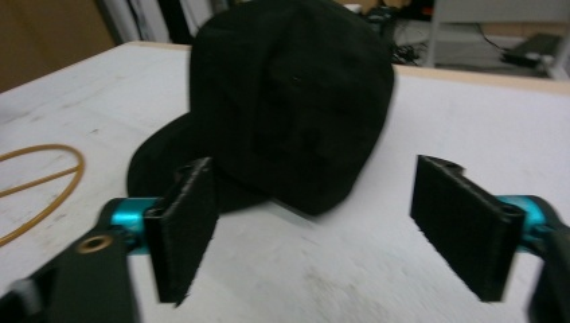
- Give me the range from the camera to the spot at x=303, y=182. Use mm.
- Around 187mm.
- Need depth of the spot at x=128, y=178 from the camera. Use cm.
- Roughly 25.2cm.
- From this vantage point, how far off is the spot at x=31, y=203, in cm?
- Depth: 25.7cm.
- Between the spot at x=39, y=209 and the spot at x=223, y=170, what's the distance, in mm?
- roughly 176mm
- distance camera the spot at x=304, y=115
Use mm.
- Roughly 174mm.
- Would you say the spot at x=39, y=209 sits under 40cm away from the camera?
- yes
